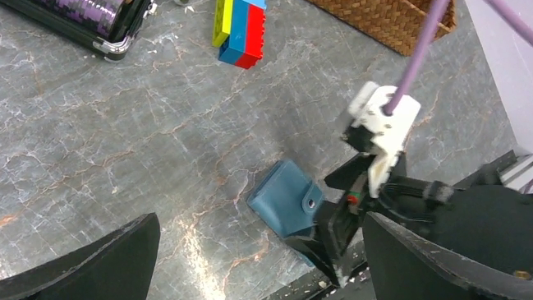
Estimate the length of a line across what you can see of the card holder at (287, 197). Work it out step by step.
True size ≈ 7.5 cm
Edges: (265, 223), (310, 178)
Apparent size = √((310 − 265)² + (223 − 178)²) = 64 px
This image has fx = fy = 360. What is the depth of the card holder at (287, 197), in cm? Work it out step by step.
Distance = focal length × true size / apparent size = 360 × 7.5 / 64 = 42.2 cm
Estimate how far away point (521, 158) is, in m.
0.712
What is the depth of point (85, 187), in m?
0.318
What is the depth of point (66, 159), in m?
0.314
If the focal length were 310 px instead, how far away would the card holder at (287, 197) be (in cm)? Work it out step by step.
Distance = focal length × true size / apparent size = 310 × 7.5 / 64 = 36.3 cm
